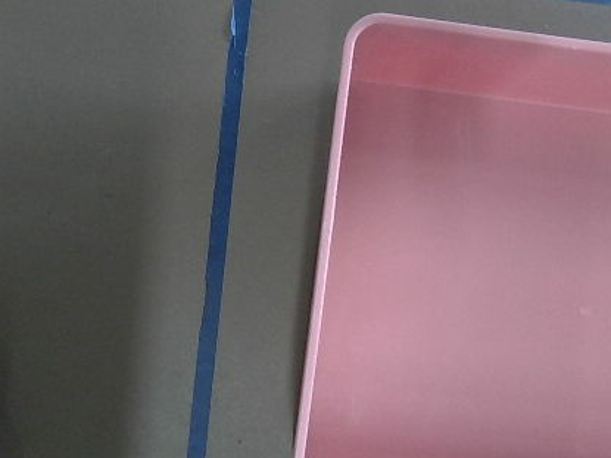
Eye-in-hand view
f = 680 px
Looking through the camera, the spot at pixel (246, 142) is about 37 cm away.
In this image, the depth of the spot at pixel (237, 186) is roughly 38 cm.
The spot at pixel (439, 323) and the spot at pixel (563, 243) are 8 cm apart.
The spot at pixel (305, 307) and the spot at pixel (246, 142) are 10 cm apart.
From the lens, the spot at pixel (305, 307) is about 38 cm away.
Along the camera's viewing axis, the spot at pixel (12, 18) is 36 cm out.
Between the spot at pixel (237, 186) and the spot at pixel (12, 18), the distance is 15 cm.
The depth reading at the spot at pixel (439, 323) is 38 cm.
